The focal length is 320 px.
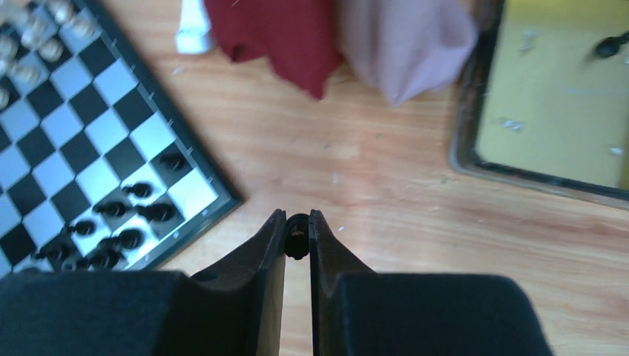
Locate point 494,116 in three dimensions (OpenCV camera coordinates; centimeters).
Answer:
(15.2, -5.0, 26.4)

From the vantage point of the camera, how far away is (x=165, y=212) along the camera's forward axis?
0.884 ft

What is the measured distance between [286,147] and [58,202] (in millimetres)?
211

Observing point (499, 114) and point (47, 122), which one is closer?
point (499, 114)

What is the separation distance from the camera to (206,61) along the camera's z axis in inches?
11.69

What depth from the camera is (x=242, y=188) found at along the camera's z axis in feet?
0.93

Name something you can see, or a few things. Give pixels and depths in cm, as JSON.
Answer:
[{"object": "yellow tray", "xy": [550, 111], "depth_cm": 25.9}, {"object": "board", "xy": [75, 156], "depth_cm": 28.5}]

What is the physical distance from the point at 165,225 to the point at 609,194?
331mm

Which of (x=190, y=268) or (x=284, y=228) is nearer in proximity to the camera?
(x=284, y=228)

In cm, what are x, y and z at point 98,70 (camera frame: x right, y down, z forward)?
(-19.6, -9.7, 29.0)

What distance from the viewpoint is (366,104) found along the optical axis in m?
0.28

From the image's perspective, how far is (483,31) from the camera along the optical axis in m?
0.24

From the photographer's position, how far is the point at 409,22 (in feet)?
0.65

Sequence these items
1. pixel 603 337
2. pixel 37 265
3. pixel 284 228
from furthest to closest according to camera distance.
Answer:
pixel 37 265 → pixel 603 337 → pixel 284 228

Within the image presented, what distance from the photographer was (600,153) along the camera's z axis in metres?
0.25

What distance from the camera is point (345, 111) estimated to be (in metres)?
0.28

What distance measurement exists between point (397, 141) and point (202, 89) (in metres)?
0.18

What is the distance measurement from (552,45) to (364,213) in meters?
0.21
